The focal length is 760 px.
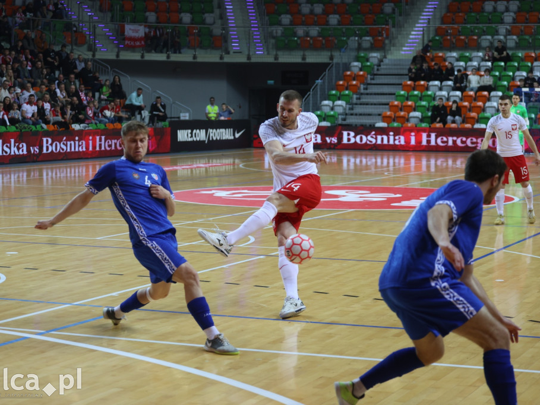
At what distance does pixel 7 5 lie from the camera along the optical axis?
2901cm

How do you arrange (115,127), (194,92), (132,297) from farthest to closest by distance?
1. (194,92)
2. (115,127)
3. (132,297)

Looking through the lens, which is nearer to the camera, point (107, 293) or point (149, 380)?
point (149, 380)

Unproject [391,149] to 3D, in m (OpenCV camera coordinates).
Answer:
(4.68, -2.05, 29.55)

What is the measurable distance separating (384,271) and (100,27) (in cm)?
3002

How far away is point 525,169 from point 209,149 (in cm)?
2006

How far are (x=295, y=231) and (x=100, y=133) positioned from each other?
19739 mm

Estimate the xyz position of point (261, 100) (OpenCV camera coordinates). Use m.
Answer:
(-0.46, -5.26, 39.22)

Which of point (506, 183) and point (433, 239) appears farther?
point (506, 183)

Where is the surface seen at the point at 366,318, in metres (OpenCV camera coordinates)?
(0.81, 0.98, 6.43)

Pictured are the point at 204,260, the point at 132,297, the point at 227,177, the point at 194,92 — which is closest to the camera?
the point at 132,297

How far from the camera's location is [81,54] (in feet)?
99.4

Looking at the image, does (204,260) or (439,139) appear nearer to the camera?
(204,260)

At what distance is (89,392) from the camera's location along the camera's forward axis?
4.63m

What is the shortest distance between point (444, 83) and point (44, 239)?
22604mm

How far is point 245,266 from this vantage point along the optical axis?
8.71 m

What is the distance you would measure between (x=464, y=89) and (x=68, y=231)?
22.0 m

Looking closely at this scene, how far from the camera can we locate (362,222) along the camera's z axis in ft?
39.5

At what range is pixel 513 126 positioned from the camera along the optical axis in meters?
12.3

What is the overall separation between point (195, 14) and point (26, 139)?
14.7 m

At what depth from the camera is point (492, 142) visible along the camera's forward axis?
26426mm

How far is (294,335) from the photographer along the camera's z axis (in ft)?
19.4

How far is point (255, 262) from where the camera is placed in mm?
8960
